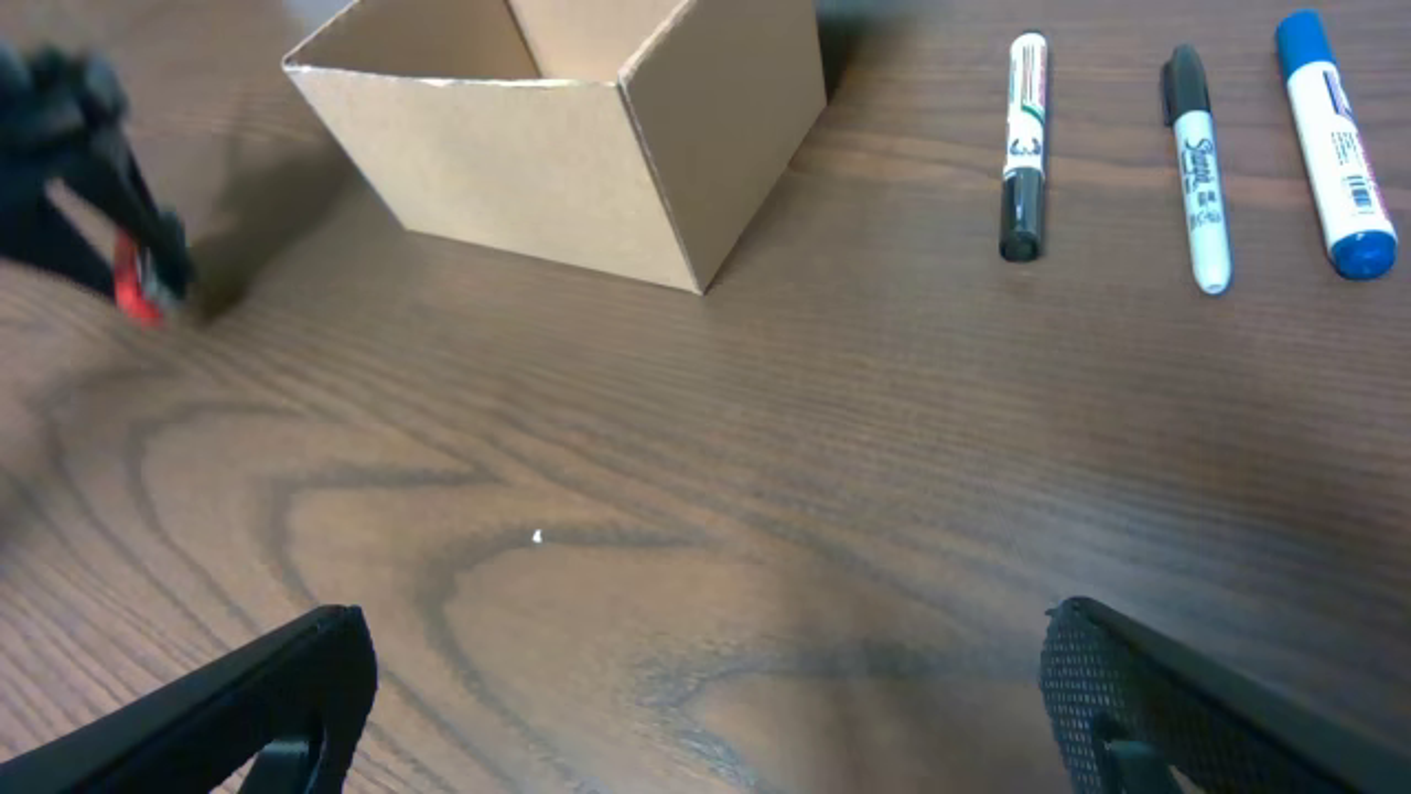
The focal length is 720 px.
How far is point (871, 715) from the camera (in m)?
0.189
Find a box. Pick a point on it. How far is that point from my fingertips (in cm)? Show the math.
Where the fingertips would meet: at (697, 656), depth ≈ 9.5 cm
Box: at (569, 131), depth ≈ 24.8 cm
Forward = object depth - fingertip depth = 24.8 - 9.5 = 15.3 cm
Right of the fingertips ≈ -4.5 cm
Down from the fingertips ≈ -12.6 cm
Total distance = √(forward² + right² + down²) = √(15.3² + (-4.5)² + (-12.6)²) = 20.3 cm
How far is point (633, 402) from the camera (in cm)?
27.4
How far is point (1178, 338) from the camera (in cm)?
22.9
